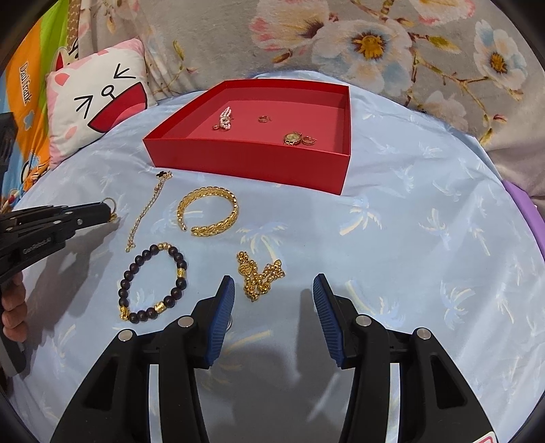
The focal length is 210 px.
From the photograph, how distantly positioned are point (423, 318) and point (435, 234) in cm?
9.2

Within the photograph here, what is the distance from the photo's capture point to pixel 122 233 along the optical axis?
169mm

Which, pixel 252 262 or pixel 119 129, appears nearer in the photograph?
pixel 252 262

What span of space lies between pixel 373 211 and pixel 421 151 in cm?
18.8

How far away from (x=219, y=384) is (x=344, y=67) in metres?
0.532

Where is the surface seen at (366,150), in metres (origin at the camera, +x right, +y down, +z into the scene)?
(0.130, -0.110, 0.262)

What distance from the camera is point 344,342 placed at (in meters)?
0.065

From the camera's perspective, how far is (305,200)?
0.641ft

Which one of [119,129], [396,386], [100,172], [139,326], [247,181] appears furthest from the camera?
[119,129]

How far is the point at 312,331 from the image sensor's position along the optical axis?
11.6 cm

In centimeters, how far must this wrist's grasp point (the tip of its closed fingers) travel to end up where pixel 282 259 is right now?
2.8

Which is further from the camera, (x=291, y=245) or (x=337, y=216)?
(x=337, y=216)

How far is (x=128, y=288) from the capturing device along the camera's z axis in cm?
13.0

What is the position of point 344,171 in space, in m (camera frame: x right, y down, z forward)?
(0.063, -0.051, 0.177)

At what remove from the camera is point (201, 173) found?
22.8cm

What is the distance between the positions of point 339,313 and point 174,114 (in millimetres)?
315

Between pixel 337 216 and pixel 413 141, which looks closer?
pixel 337 216

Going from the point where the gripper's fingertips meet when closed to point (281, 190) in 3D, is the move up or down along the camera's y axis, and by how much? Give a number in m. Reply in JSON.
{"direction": "up", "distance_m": 0.074}

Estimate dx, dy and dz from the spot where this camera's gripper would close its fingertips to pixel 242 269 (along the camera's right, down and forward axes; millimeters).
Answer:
(-23, -8, 18)

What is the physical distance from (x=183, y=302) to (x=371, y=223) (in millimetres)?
167

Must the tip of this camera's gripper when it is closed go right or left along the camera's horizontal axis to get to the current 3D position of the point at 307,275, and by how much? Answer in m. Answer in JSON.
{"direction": "right", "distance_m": 0.022}

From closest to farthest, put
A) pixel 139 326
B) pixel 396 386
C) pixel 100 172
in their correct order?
1. pixel 396 386
2. pixel 139 326
3. pixel 100 172

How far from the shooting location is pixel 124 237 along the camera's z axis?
165 millimetres

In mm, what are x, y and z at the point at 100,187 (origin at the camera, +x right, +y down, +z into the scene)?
(-253, -60, 226)

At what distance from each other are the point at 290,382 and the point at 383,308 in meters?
0.078

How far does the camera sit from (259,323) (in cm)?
12.0

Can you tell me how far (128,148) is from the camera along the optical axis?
31.0 centimetres
